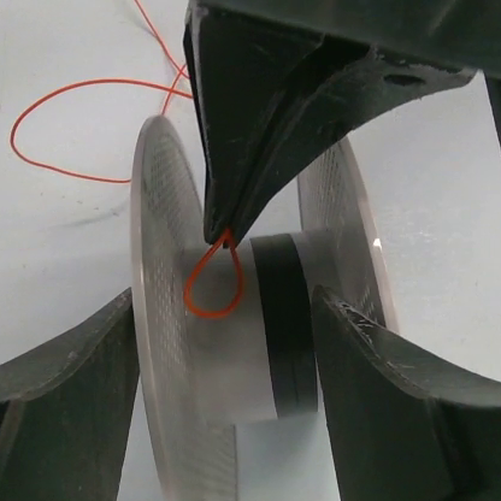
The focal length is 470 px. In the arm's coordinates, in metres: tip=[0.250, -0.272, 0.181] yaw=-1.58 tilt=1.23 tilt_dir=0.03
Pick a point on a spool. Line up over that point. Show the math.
Spool: pixel (214, 376)
Where the gripper would land: (239, 316)
Error right in the picture ≈ -0.012 m
Error up in the picture ≈ -0.021 m
Picture right, in the arm's axes = (cos(yaw), sin(yaw)) = (cos(-1.58), sin(-1.58)) = (-0.009, -1.000)
Picture up, in the arm's axes = (-sin(yaw), cos(yaw)) = (1.000, -0.009)
Move = error right × picture right + error up × picture up = -0.012 × (-0.009, -1.000) + (-0.021) × (1.000, -0.009) = (-0.021, 0.012) m
New position = tip + move = (0.250, -0.272) + (-0.021, 0.012) = (0.229, -0.260) m
Length of the move = √((-0.021)² + 0.012²) = 0.024 m
Lined up before moving (within 0.02 m)? 0.024 ≥ 0.02, so no
